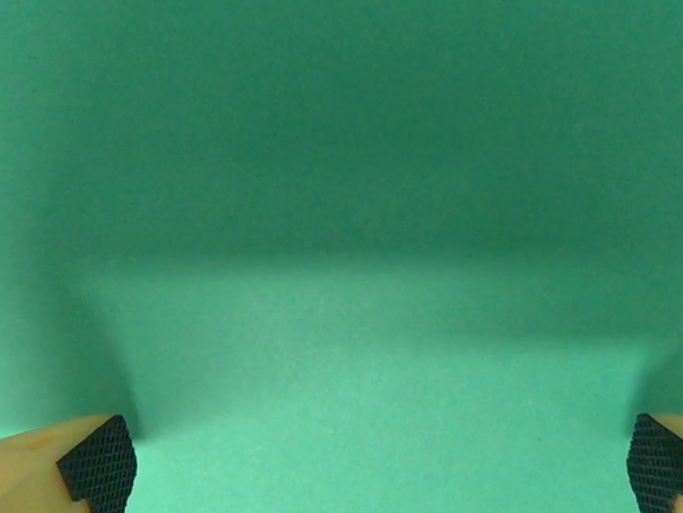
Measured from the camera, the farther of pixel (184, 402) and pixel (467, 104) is pixel (184, 402).
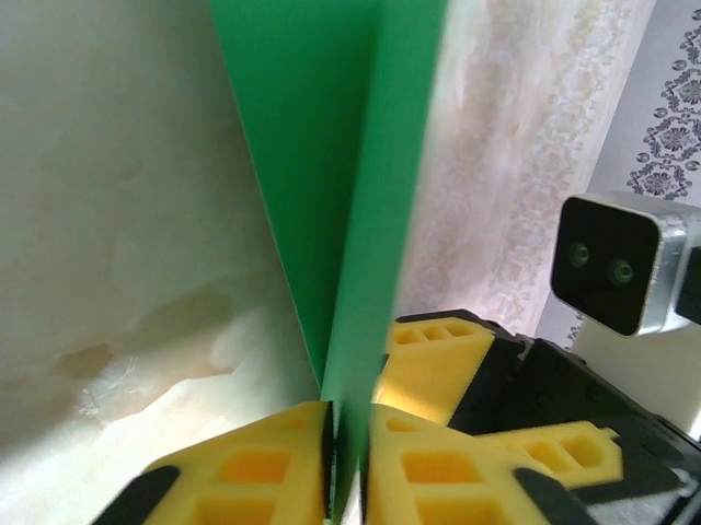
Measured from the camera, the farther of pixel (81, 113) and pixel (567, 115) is pixel (567, 115).
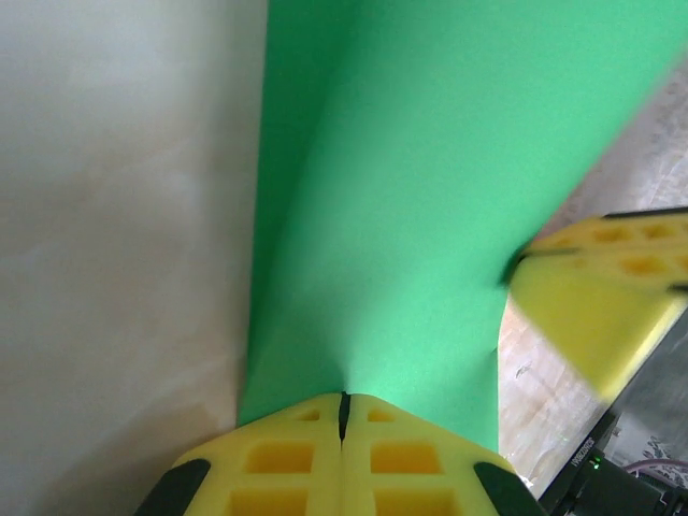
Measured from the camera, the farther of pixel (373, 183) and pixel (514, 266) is pixel (514, 266).
